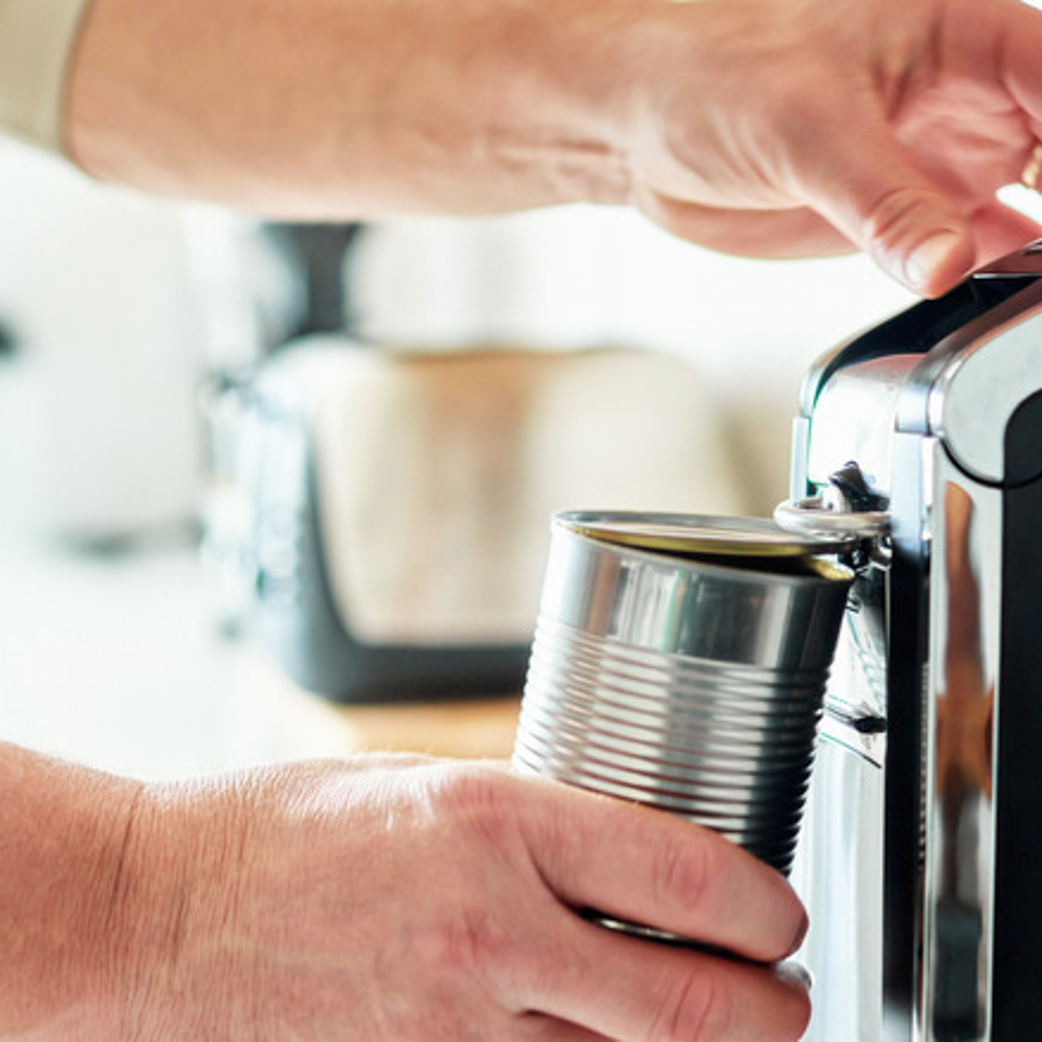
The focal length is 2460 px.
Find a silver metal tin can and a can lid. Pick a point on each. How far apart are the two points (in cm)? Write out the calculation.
Silver metal tin can: pixel (683, 669), depth ≈ 58.1 cm
Can lid: pixel (702, 534), depth ≈ 60.1 cm
Offset across the image ≈ 3.3 cm
Depth offset = 60.1 − 58.1 = 2.0 cm
Straight-line distance = √(offset across the image² + depth offset²) = √(3.3² + 2.0²) = 3.9 cm
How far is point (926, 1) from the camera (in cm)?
75.9
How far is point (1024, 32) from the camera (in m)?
0.743
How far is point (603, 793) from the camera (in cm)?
59.7
